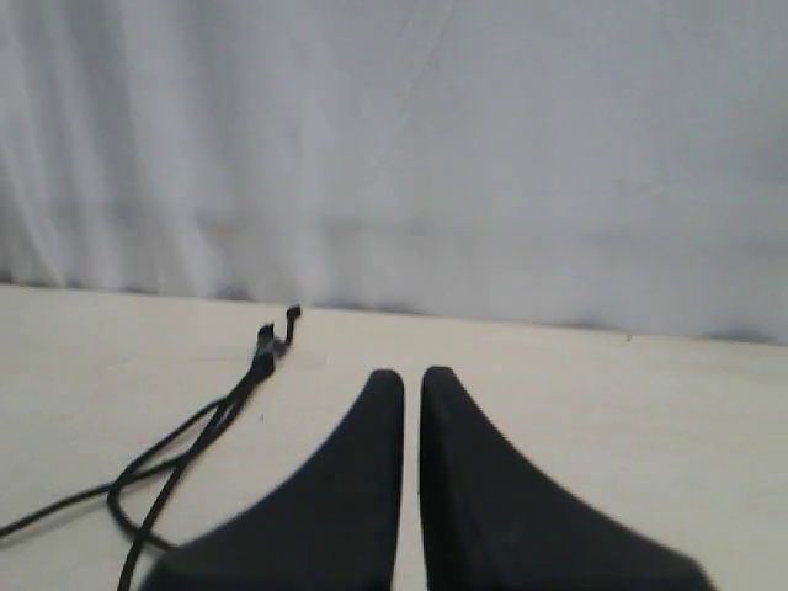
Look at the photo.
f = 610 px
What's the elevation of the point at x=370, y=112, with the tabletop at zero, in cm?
23.9

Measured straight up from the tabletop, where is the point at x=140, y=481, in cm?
0.0

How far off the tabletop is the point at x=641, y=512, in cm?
0.0

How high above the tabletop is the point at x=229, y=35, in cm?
30.9

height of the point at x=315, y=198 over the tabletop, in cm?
14.0

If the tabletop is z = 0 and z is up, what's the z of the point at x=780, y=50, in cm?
30.9

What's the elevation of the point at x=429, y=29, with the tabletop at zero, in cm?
32.0

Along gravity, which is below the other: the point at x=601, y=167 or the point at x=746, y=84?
point at x=601, y=167

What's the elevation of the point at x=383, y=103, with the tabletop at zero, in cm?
24.8

